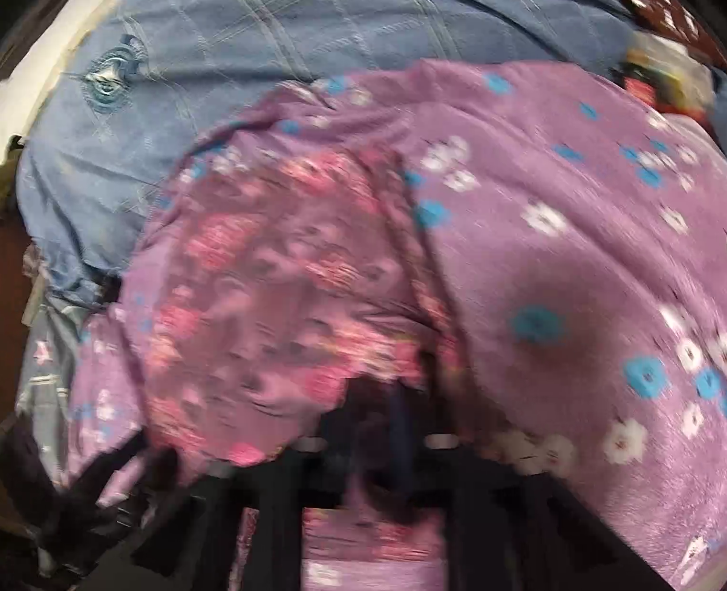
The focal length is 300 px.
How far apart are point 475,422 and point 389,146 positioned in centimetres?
23.2

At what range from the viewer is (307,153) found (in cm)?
28.5

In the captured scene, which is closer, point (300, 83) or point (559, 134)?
point (559, 134)

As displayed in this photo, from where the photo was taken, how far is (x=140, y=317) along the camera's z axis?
27.5 cm

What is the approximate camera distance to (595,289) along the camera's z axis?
0.389 ft

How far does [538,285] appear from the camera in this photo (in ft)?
0.442

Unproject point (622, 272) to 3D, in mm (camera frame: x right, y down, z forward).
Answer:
(140, -15, 114)

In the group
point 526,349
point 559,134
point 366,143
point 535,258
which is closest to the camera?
point 526,349

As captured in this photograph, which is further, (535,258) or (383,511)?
(535,258)

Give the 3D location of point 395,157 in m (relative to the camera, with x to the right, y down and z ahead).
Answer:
(0.027, -0.118, 0.232)

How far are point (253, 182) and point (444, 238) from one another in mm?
173

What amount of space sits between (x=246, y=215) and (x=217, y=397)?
138mm

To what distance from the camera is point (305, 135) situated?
0.277 meters

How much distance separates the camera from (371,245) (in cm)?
16.8

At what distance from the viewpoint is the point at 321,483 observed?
0.068 metres

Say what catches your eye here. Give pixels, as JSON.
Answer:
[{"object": "garment", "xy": [270, 289]}]

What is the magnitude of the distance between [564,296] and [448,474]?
0.359 feet

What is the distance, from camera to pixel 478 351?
0.131 m
